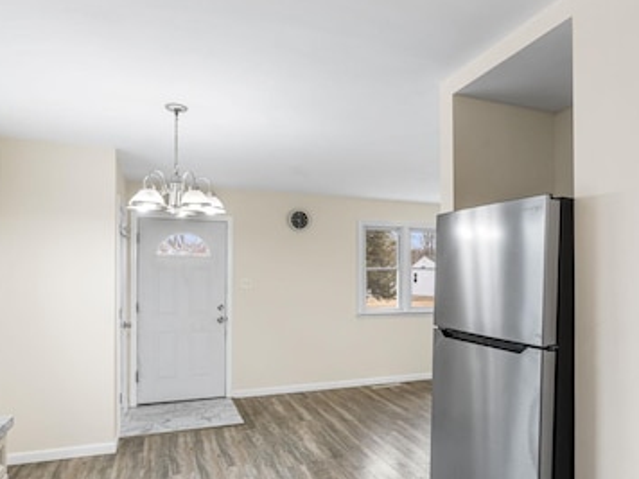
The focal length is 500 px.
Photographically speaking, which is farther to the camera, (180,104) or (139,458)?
(139,458)

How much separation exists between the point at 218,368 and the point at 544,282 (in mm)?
4557

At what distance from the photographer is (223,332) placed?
5574 millimetres

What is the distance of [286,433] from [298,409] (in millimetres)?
731

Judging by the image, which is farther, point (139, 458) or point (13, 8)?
point (139, 458)

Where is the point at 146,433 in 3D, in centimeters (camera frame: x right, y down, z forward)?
(-145, 167, 436)

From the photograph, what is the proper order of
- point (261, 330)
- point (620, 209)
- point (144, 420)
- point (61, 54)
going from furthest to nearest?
1. point (261, 330)
2. point (144, 420)
3. point (61, 54)
4. point (620, 209)

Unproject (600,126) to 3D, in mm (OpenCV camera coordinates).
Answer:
(916, -367, 1552)

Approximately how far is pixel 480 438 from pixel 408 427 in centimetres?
264

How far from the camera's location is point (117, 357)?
3996 millimetres

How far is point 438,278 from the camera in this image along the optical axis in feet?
7.18

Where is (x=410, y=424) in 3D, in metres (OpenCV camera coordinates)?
(0.84, 1.71, 4.38)

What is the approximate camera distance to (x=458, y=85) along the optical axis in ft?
7.86

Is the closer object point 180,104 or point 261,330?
point 180,104

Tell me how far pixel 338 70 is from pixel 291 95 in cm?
42

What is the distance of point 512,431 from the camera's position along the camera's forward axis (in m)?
1.63

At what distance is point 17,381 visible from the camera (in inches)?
149

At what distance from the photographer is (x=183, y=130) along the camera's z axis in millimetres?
3526

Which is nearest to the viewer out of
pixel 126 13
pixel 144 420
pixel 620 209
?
pixel 620 209

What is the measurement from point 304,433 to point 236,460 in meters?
0.77

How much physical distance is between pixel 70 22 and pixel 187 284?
12.0 ft

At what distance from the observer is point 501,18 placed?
6.23 ft

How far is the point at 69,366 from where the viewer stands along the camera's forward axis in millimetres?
3833
